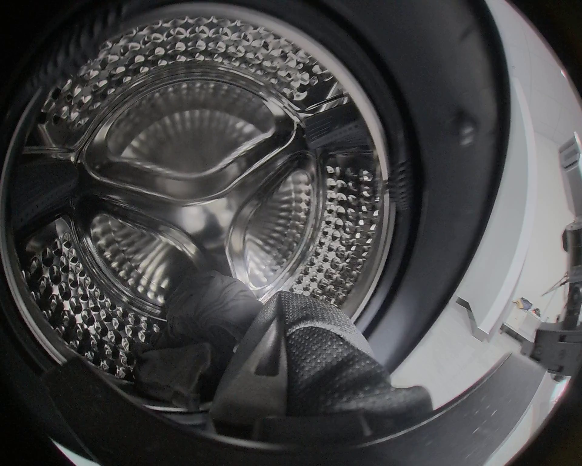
The camera sees pixel (x=205, y=188) at a depth of 21.9 centimeters.
From the lens, pixel (x=254, y=113) is about 23.5 centimeters away.
The distance from the camera to the steel drum near (x=182, y=152) is 19.1 centimeters.
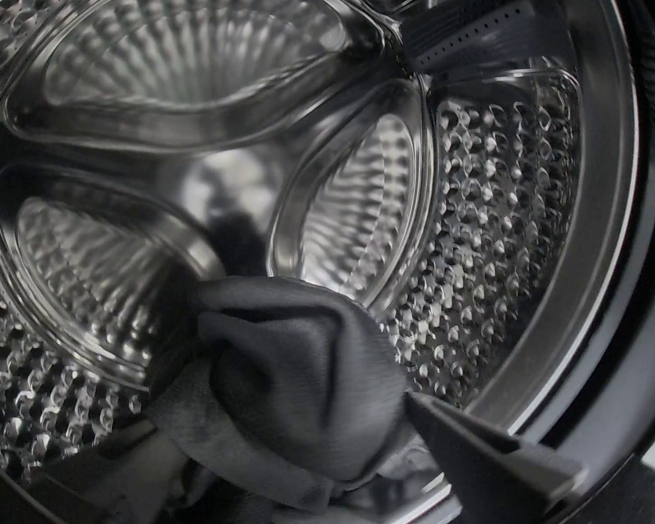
The camera sees pixel (x=101, y=412) at a depth of 14.0 centimeters.
From the lens, pixel (x=127, y=272) is about 16.5 centimeters away.
The distance from the camera to pixel (x=487, y=120) is 19.3 centimeters.
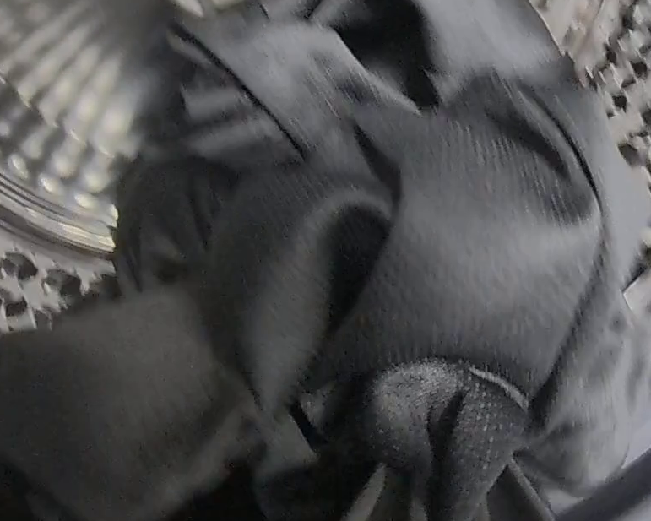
The camera sees pixel (x=645, y=141) at a depth of 21.3 centimeters.
From the lens, pixel (x=108, y=155) is about 27.2 centimeters away.
The distance from the camera to pixel (x=144, y=30) is 21.5 centimeters.
